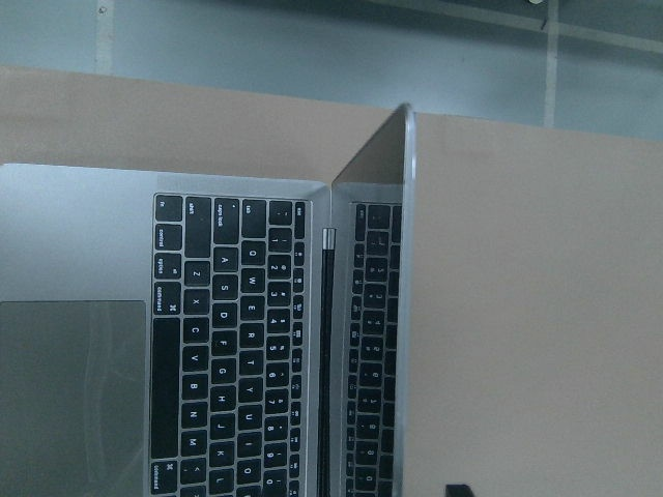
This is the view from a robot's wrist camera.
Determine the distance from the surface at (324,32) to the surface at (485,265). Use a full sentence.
The distance from the surface at (324,32) to the surface at (485,265) is 1170 millimetres.
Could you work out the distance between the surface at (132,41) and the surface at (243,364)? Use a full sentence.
The surface at (243,364) lies at a distance from the surface at (132,41) of about 1154 millimetres.
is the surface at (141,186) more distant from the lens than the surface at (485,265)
no
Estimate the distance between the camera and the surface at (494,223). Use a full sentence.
In camera coordinates, the surface at (494,223) has a depth of 400 millimetres.
